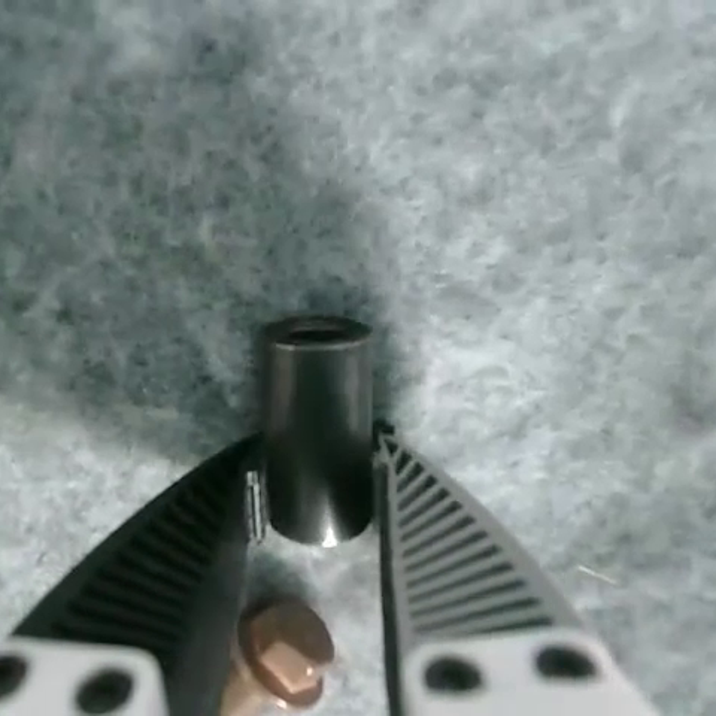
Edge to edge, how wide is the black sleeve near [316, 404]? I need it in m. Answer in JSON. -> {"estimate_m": 0.018}
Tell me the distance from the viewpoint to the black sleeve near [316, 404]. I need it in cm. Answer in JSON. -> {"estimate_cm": 10.1}
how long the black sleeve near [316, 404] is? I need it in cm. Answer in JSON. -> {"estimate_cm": 3.7}
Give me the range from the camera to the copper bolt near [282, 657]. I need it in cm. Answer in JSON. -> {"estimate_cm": 11.9}
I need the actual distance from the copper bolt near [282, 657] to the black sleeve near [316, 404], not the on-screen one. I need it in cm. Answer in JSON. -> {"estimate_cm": 4.9}
